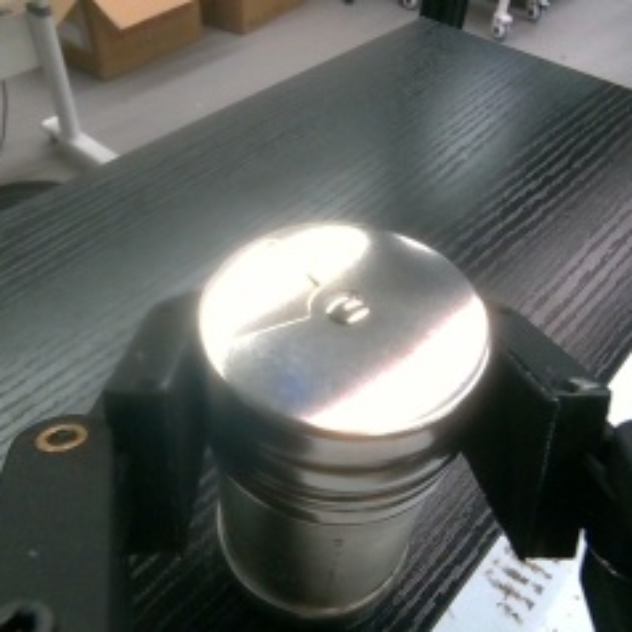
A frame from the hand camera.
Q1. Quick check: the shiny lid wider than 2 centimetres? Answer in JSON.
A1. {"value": true}

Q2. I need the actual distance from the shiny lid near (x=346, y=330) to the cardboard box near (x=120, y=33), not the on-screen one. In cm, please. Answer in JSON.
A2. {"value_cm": 229.0}

